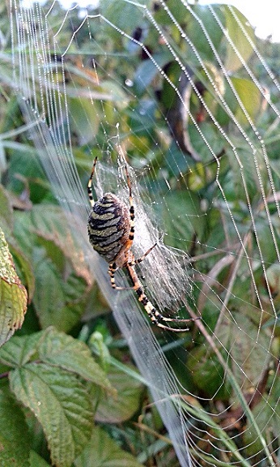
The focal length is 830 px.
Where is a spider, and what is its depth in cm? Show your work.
Location: (120, 243)
Edge pixels: (94, 160), (162, 327)
Apparent size = √((162 − 94)² + (327 − 160)²) = 180 px
Physical size ≈ 3.2 cm
Distance = focal length × physical size ÷ apparent size = 830 × 3.2 ÷ 180 = 14.8 cm
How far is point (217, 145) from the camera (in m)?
0.174
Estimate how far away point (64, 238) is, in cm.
17.4
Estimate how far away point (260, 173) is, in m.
0.163
